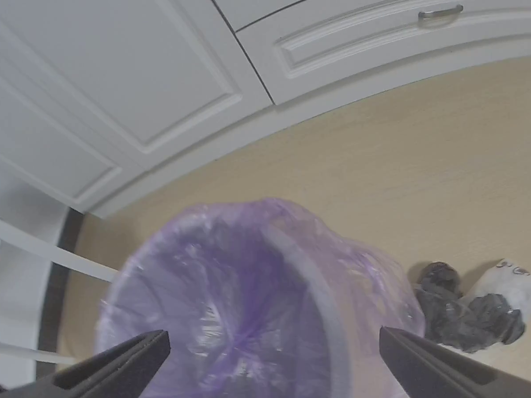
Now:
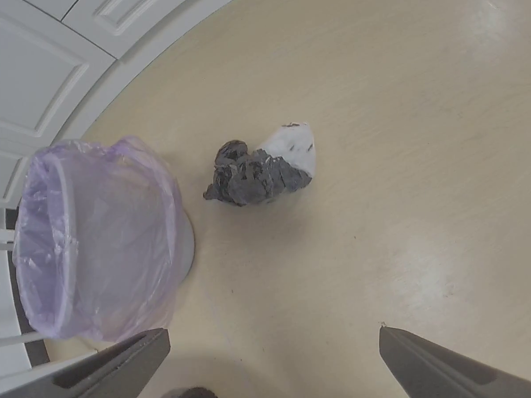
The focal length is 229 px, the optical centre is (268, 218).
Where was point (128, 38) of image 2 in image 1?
[298, 86]
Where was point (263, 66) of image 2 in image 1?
[458, 175]
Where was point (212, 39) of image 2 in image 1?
[389, 121]
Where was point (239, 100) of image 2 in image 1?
[432, 208]
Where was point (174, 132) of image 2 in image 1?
[338, 217]
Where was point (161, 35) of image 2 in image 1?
[329, 95]
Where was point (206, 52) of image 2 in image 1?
[384, 134]
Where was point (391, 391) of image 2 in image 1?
out of view
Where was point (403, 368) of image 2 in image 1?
on the gripper
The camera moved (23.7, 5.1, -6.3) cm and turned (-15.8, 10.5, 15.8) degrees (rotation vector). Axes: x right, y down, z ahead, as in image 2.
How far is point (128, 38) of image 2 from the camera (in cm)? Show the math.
Match in image 1: (298, 86)
Lens distortion: too large to triangulate
Depth by eye ≈ 41.0 cm
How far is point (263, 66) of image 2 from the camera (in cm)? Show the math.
Match in image 1: (458, 175)
Lens distortion: too large to triangulate
Depth by eye ≈ 39.6 cm
